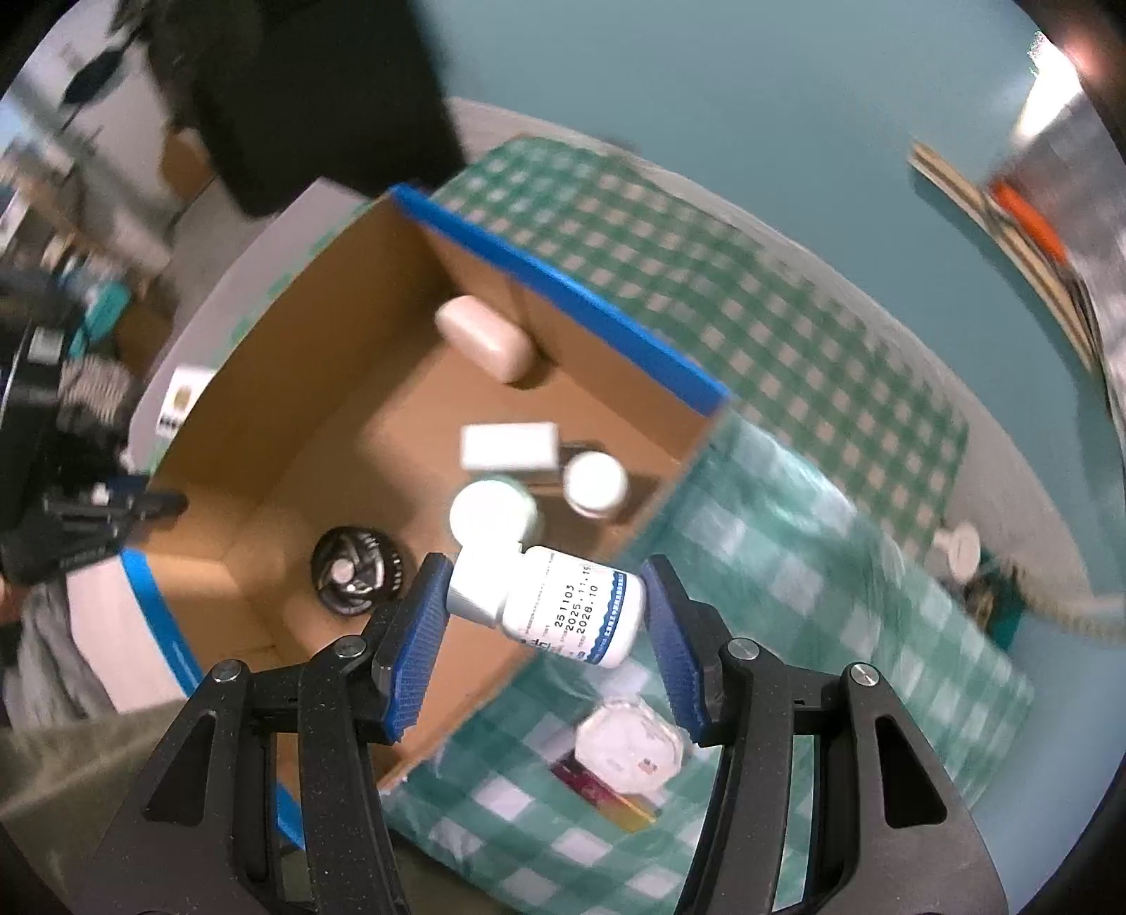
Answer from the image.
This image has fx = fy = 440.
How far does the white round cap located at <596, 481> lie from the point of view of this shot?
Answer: 21.0 centimeters
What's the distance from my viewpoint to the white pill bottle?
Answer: 10.7 centimeters
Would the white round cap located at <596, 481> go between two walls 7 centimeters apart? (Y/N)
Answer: Y
